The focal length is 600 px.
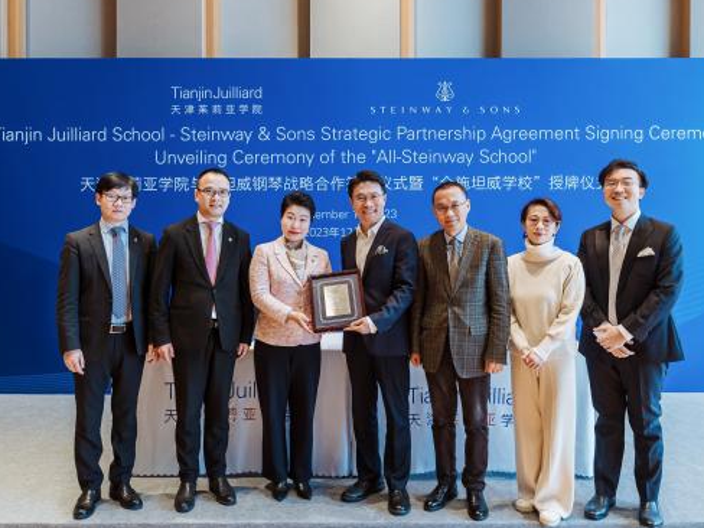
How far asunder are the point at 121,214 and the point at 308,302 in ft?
2.96

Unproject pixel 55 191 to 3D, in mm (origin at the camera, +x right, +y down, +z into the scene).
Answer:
(-2332, -572, 4724)

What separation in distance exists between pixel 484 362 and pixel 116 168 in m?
3.45

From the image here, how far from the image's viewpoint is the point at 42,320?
4.81 metres

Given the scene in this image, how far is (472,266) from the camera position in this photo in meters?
2.59

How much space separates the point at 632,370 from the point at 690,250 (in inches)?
107

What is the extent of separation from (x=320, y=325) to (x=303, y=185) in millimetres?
2410

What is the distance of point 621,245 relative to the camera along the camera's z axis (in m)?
2.60

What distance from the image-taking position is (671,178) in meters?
4.72

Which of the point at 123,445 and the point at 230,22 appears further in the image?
the point at 230,22

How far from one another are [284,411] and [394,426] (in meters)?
0.52

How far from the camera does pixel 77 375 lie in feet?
8.51

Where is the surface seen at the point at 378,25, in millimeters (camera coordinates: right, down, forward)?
(213, -1903, 4812)

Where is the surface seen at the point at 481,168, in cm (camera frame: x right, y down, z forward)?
(102, -76, 475)

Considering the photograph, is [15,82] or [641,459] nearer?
[641,459]

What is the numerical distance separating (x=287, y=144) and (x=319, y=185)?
0.40 meters

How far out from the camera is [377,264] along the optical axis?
267 cm

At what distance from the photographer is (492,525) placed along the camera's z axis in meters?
2.54

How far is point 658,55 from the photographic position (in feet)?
16.2

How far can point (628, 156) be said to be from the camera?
15.5ft
